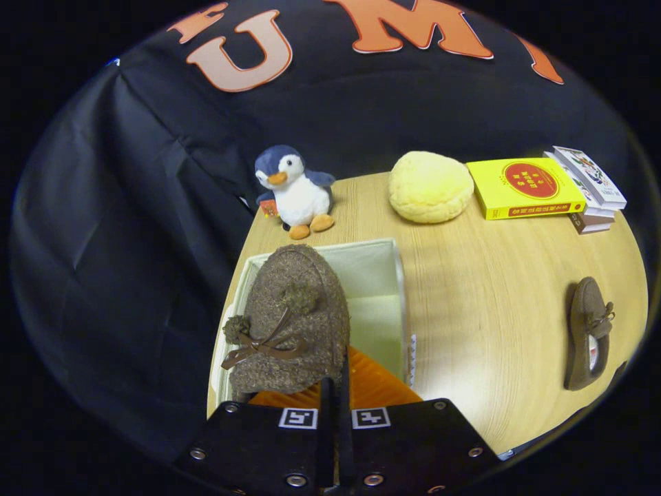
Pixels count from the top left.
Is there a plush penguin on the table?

Yes, a plush penguin is sitting on the table.

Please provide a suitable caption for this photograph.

A gripper holds a brown shoe with a bow above a pale storage box on a wooden table, with its apparent match lying to the right.

Compute the depth of the light wooden table at (488, 303) in camera coordinates. Report lengths in metres. No need to be exact. Reply in plain English.

The light wooden table at (488, 303) sits about 0.29 m away.

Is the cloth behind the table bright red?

No, it is dark.

So how far is the light wooden table at (488, 303) from the leather bow at (258, 347) in metres? No need to be exact. Reply in plain English.

My estimate is 0.35 m.

